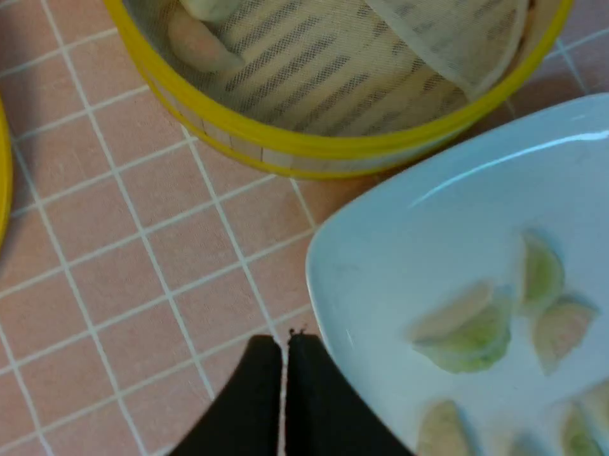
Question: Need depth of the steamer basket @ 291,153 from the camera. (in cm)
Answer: Roughly 28.3 cm.

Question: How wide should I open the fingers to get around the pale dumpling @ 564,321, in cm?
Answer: Roughly 2.7 cm.

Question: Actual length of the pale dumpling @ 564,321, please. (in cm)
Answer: Roughly 4.0 cm.

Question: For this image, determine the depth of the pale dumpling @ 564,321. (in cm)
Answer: Roughly 33.6 cm.

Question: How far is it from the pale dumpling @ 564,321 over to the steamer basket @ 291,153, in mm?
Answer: Roughly 193 mm.

